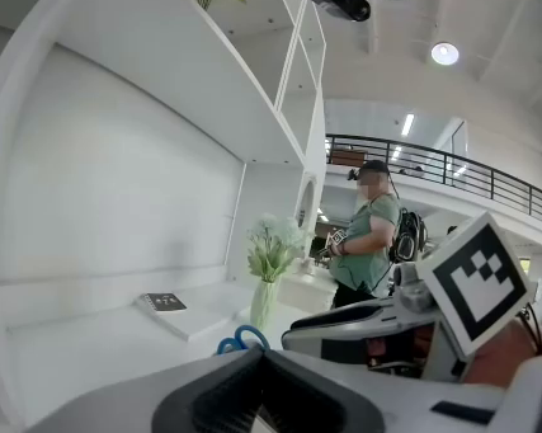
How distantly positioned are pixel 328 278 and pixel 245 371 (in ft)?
5.114

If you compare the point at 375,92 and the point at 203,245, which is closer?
the point at 203,245

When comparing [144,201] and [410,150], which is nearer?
[144,201]

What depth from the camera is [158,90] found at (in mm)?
373

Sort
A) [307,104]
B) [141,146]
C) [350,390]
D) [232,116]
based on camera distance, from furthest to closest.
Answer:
[307,104], [232,116], [141,146], [350,390]

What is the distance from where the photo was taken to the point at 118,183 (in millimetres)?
357

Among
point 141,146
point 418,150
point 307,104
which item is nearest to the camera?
point 141,146

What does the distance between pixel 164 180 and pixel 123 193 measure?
11.7cm

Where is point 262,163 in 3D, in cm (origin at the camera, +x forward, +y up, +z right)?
(76.5, 21.2, -3.4)

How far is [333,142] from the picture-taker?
4.525 metres

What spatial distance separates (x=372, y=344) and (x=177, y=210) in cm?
54.8

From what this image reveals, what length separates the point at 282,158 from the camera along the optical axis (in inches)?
26.48

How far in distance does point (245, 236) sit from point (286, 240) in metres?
0.381

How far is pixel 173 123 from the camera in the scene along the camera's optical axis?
18.42 inches

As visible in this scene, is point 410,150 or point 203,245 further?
point 410,150

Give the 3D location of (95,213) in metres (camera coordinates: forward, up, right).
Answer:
(0.313, 0.022, -0.357)

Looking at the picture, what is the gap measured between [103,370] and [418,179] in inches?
195.56

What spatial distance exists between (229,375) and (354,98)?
5.703 metres

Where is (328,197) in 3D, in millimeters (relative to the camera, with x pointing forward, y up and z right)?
(4751, 494, 1411)

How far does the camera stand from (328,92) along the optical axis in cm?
453.9

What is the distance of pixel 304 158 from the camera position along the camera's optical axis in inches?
26.95

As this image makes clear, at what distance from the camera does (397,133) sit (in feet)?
14.293

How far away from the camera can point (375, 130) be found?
454.2cm
